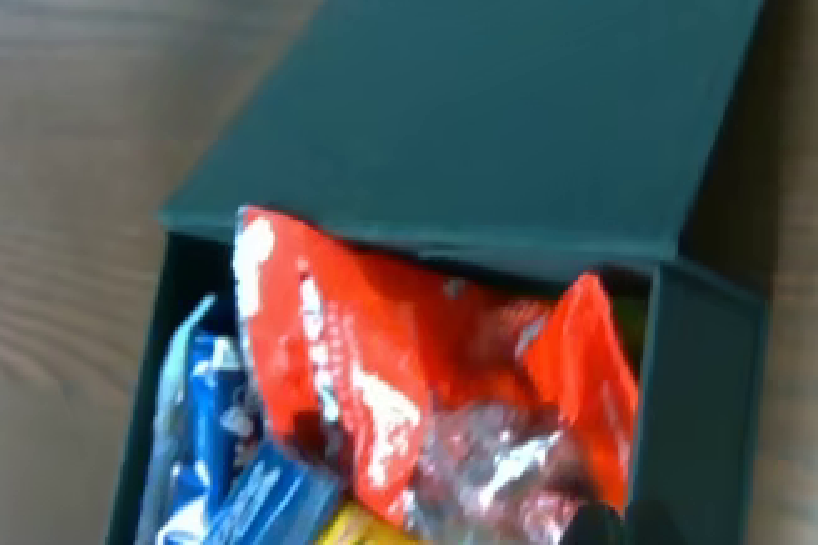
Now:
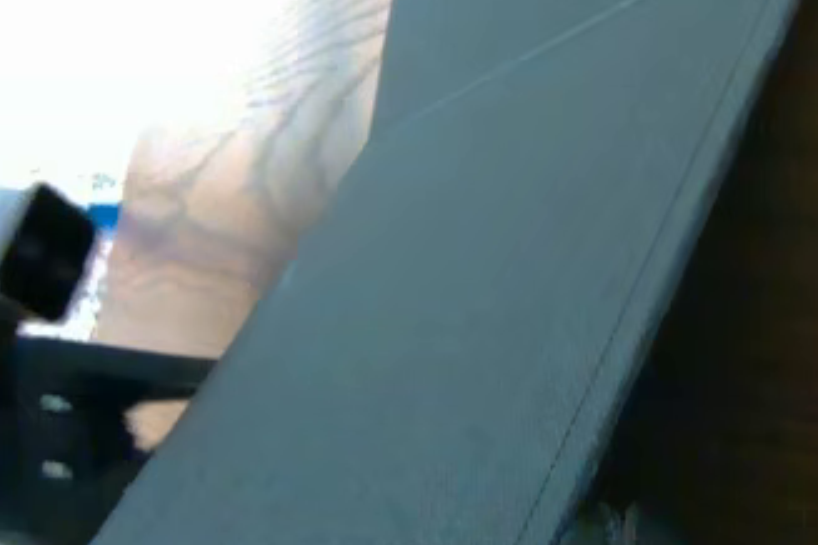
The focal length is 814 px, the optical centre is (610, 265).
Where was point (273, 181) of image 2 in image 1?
out of view
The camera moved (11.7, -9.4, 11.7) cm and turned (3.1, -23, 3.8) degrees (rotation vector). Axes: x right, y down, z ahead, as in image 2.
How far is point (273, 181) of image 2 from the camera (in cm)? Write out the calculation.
Same point in image 1: out of view, so can't triangulate
Depth by eye ≈ 40.3 cm
